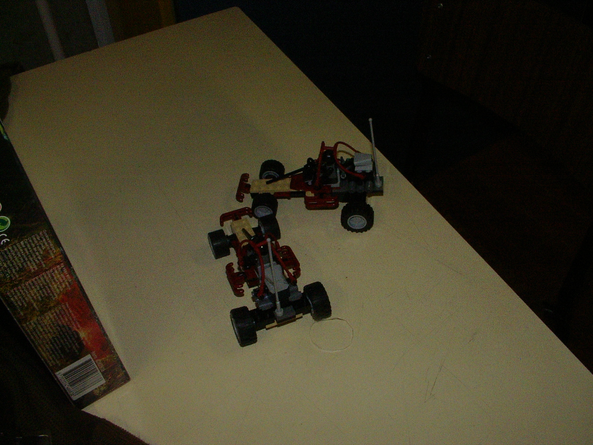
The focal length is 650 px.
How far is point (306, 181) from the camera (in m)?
0.56
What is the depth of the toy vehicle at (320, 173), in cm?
59.4
